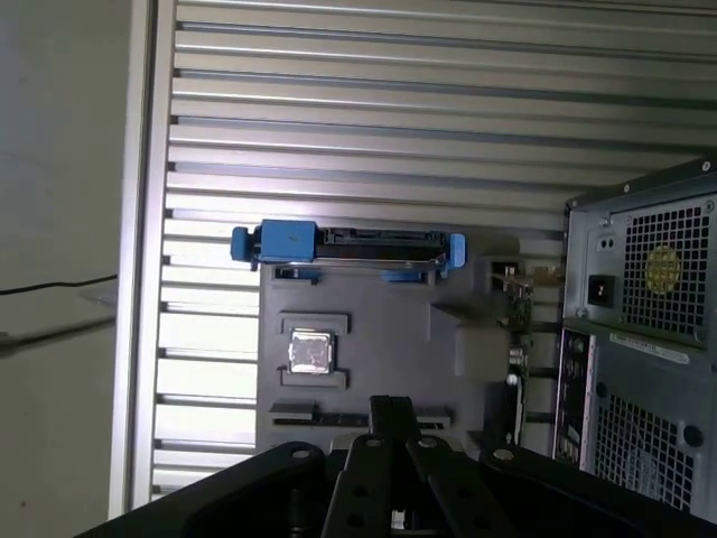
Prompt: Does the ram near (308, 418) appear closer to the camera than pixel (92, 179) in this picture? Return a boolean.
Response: True

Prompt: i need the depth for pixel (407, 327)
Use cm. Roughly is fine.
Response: 37 centimeters

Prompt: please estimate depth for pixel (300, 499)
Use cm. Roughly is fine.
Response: 10 centimeters

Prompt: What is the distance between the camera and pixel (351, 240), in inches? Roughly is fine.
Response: 9 inches

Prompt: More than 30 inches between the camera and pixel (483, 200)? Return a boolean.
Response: False

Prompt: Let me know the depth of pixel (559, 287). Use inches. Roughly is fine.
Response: 15 inches

